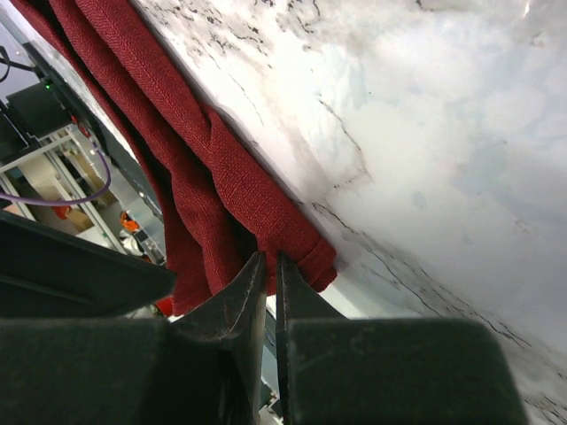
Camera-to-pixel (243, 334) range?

3 inches

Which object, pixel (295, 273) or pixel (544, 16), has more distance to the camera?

Pixel (295, 273)

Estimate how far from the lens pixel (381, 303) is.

5 inches

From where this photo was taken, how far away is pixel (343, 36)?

3 inches

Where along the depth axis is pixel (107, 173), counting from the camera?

22 inches

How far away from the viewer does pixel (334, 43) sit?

3 inches

